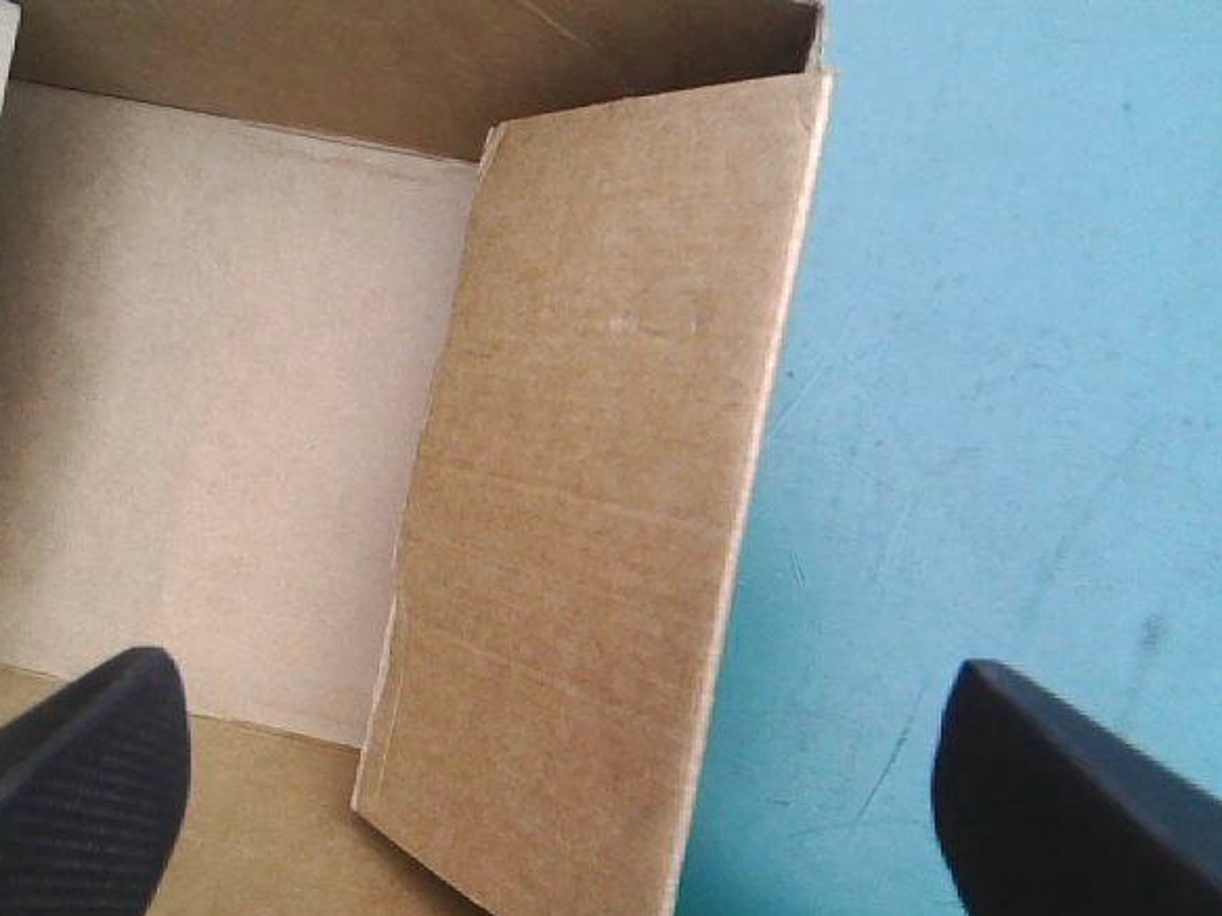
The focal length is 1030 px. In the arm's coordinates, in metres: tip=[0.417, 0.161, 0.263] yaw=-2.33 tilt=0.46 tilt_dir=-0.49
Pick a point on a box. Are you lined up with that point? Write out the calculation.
Box: at (384, 313)
Spot straight below the gripper: (604, 661)
Error right in the picture ≈ -0.076 m
Error up in the picture ≈ 0.087 m
Picture right, in the arm's axes = (cos(yaw), sin(yaw)) = (cos(-2.33), sin(-2.33)) = (-0.688, -0.725)
Picture up, in the arm's axes = (-sin(yaw), cos(yaw)) = (0.725, -0.688)
Move = error right × picture right + error up × picture up = -0.076 × (-0.688, -0.725) + 0.087 × (0.725, -0.688) = (0.115, -0.005) m
Goal = tip + move = (0.417, 0.161) + (0.115, -0.005) = (0.532, 0.156) m
Distance to move = √(0.115² + (-0.005)²) = 0.115 m
Lined up (within 0.02 m)? 0.115 ≥ 0.02, so no
